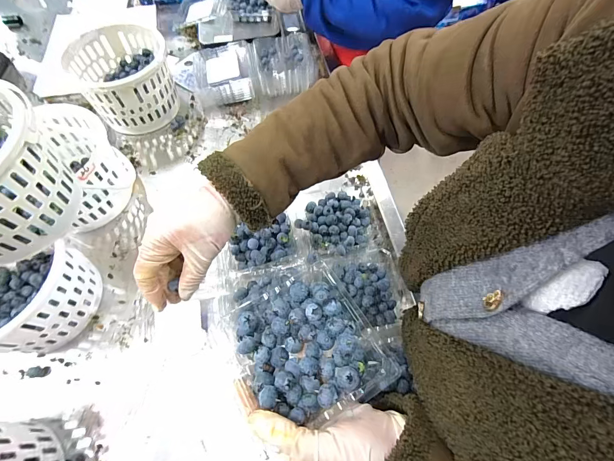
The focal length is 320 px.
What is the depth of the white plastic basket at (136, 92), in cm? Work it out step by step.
Edge pixels: (64, 73), (170, 73)
Real size ≈ 20.0 cm
Apparent size = 170 - 64 = 106 px
Depth = focal length · real size / apparent size = 320 · 20.0 / 106 = 60.4 cm
